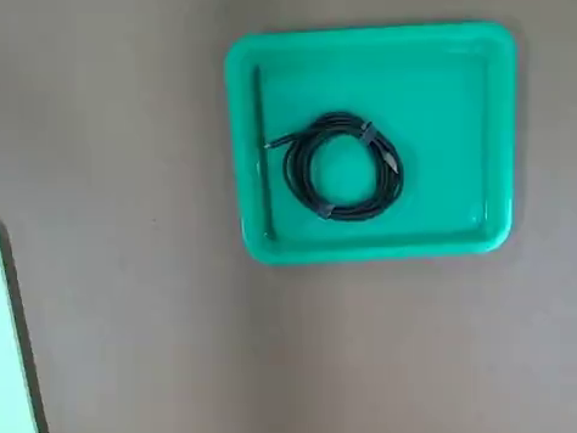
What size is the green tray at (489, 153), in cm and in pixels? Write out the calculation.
Real span ≈ 33.8 cm
Edges: (232, 151), (514, 135)
Span in the image = sqrt((514 - 232)^2 + (151 - 135)^2) = 282 px
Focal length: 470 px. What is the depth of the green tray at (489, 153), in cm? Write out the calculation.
Depth = focal length * real span / span in the image = 470 * 33.8 / 282 = 56.3 cm
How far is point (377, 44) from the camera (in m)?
0.532
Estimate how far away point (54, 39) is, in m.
0.552
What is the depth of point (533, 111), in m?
0.573
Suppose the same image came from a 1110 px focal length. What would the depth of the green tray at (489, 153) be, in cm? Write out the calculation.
Depth = focal length * real span / span in the image = 1110 * 33.8 / 282 = 133.0 cm
